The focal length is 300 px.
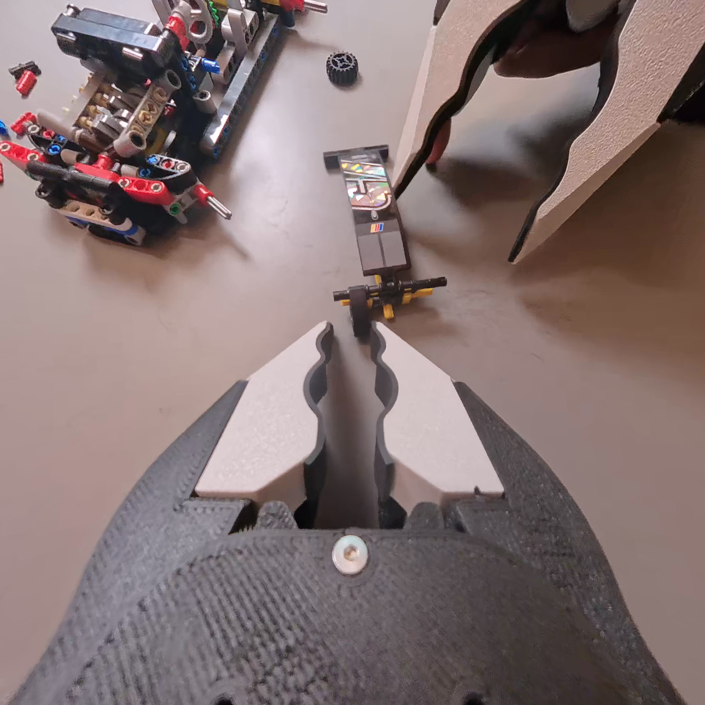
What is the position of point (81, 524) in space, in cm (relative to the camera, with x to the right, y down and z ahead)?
(-12.0, 7.6, 13.2)

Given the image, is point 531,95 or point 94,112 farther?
point 531,95

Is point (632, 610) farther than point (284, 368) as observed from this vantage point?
Yes

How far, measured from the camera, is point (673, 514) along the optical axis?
0.456 ft

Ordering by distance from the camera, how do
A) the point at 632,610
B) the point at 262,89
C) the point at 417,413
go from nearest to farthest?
the point at 417,413 → the point at 632,610 → the point at 262,89

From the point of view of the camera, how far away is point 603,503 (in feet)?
0.458

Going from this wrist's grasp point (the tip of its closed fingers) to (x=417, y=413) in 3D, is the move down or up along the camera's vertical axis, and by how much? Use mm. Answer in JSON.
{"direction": "down", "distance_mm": 32}

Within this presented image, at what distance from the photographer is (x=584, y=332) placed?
160 millimetres

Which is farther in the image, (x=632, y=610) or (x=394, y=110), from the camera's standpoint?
(x=394, y=110)

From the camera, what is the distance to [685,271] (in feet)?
0.560

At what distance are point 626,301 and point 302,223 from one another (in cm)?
18.9

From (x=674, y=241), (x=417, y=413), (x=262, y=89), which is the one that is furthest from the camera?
(x=262, y=89)

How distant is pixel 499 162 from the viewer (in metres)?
0.187

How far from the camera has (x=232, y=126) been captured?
0.183 metres

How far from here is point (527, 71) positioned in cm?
15.9

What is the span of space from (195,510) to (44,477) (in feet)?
0.443

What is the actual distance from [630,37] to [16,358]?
29.1cm

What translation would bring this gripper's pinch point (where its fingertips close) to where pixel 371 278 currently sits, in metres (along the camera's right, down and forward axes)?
(0.011, -0.027, 0.013)

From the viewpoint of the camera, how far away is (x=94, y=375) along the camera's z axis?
14.8cm

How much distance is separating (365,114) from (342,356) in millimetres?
163

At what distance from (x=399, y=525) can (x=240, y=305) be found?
0.443 ft

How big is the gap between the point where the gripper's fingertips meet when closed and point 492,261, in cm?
9.1

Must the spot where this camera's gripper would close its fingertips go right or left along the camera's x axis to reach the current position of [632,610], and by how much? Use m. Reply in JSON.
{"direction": "right", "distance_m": 0.122}

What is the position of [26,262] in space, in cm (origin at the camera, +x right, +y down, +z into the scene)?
(-17.8, -4.9, 16.2)

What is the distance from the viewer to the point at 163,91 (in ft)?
0.484

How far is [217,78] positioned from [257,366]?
187 millimetres

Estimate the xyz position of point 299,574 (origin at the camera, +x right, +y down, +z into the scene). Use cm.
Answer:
(-0.9, 3.6, 4.8)
